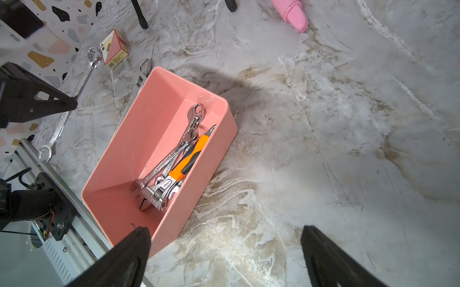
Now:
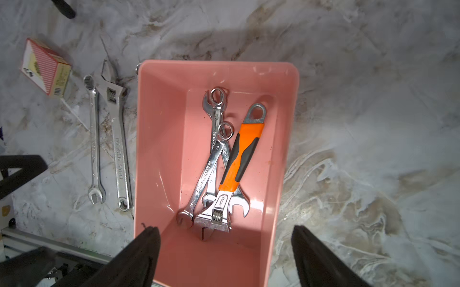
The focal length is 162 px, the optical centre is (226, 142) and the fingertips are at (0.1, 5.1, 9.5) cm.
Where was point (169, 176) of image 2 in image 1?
[143, 152]
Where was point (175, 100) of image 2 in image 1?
[172, 101]
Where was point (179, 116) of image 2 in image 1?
[170, 113]
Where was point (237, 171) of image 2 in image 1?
[185, 165]
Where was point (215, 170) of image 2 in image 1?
[174, 159]
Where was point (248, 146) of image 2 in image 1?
[199, 150]
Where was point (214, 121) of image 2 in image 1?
[189, 125]
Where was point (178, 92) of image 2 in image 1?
[177, 97]
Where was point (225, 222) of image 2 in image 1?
[160, 201]
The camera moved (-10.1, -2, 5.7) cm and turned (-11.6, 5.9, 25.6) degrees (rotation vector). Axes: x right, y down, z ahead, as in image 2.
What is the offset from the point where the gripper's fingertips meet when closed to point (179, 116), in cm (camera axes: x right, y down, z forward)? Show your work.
Same point in image 1: (170, 113)
Lens distortion: small
Without the rotation = (170, 113) rotated by (11.6, -5.9, -25.6) degrees = (133, 111)
Disparity in x = 133 - 179 = -46 px
Pixels from centre = 133 - 226 = -93 px
Depth = (focal length · move right - pixels from centre · move ahead) / disparity = (162 · (-10.1) - (-93) · 5.7) / (-46) = (-1636.2 - (-530.1)) / (-46) = -1106.1 / (-46) = 24.0 cm
Right of the camera ≈ -7.0 cm
Down from the camera ≈ -3.7 cm
Offset = (right, down, depth) - fingertips = (-7.0, -3.7, 24.0) - (0.1, 5.1, 9.5) = (-7.1, -8.8, 14.5) cm
If I closed now, would that point be between the fingertips? no
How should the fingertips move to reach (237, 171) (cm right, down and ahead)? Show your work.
Same point in image 1: (185, 165)
Lens distortion: small
Without the rotation = (185, 165) rotated by (11.6, -5.9, -25.6) degrees = (175, 153)
Disparity in x = 175 - 237 = -62 px
Pixels from centre = 175 - 226 = -51 px
Depth = (focal length · move right - pixels from centre · move ahead) / disparity = (162 · (-10.1) - (-51) · 5.7) / (-62) = (-1636.2 - (-290.7)) / (-62) = -1345.5 / (-62) = 21.7 cm
Right of the camera ≈ 1.4 cm
Down from the camera ≈ 3.6 cm
Offset = (right, down, depth) - fingertips = (1.4, 3.6, 21.7) - (0.1, 5.1, 9.5) = (1.3, -1.5, 12.2) cm
If I closed now, would that point be between the fingertips? no
